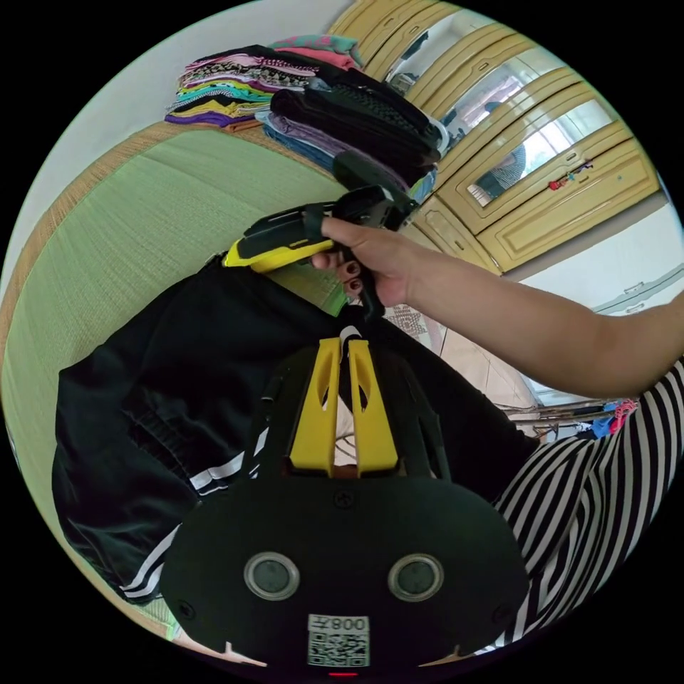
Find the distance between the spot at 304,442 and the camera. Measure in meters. 0.067 meters.
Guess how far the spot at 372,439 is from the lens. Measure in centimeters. 6.9 centimeters.
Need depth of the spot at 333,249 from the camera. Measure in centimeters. 19.0 centimeters.
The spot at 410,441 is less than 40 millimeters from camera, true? No.
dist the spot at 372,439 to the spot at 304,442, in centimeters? 2.5 centimeters.
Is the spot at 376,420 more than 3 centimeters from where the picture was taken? Yes.
